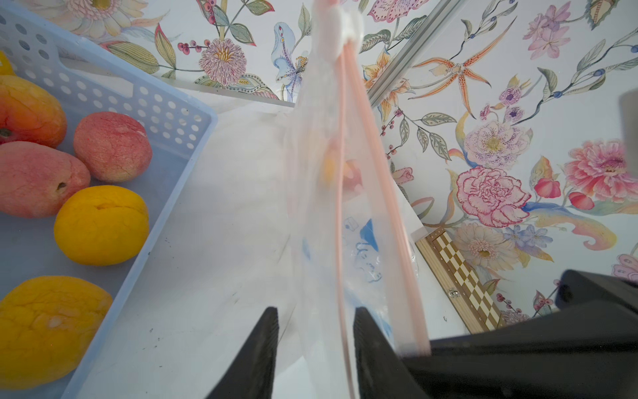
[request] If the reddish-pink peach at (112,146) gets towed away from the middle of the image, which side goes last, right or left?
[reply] Right.
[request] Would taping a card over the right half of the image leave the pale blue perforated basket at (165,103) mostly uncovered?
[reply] Yes.
